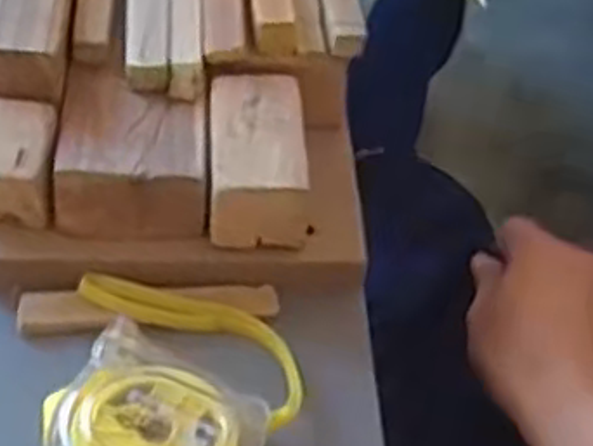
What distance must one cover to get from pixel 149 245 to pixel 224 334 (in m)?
0.047

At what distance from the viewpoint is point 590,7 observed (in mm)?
1002

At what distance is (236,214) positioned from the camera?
15.55 inches

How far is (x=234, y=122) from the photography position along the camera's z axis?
401 millimetres

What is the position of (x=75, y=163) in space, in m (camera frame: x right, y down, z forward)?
(-0.084, -0.022, 0.384)

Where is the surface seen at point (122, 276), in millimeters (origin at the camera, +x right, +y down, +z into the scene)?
(-70, 22, 406)

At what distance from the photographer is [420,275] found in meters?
0.610

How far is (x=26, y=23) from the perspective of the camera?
1.302 ft

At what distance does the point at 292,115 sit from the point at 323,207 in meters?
0.041

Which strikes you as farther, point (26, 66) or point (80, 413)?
point (26, 66)

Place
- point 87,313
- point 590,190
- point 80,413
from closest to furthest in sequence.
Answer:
point 80,413 → point 87,313 → point 590,190

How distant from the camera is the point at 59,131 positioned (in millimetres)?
393

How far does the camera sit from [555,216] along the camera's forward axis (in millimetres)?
815

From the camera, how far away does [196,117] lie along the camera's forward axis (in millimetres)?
406

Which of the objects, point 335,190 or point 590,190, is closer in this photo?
point 335,190

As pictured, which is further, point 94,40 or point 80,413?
point 94,40

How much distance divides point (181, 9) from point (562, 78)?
587 millimetres

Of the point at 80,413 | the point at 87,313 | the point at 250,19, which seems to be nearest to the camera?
the point at 80,413

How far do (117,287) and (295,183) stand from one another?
8.3cm

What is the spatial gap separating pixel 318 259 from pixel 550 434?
0.119 m

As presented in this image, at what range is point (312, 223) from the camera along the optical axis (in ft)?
1.368

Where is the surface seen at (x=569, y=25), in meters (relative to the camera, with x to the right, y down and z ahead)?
(0.266, -0.193, 0.983)

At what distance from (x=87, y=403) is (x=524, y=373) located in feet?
0.655
